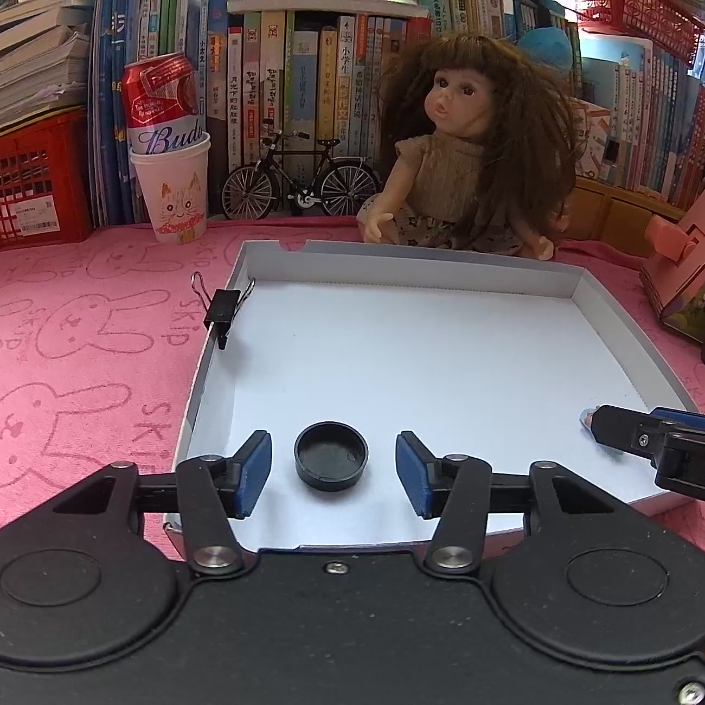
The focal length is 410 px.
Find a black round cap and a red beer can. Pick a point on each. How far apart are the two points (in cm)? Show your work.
Black round cap: pixel (332, 457), depth ~ 18.7 cm
Red beer can: pixel (160, 98), depth ~ 27.2 cm
Gap across the image ~ 29.8 cm
Depth gap = 27.2 - 18.7 = 8.5 cm
Straight-line distance = sqrt(gap across the image**2 + depth gap**2) = sqrt(29.8**2 + 8.5**2) = 31.0 cm
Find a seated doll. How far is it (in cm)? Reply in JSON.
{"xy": [468, 163], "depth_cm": 32.4}
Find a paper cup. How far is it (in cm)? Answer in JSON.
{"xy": [173, 196], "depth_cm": 33.3}
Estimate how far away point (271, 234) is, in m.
0.39
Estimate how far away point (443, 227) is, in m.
0.36
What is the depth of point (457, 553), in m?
0.06
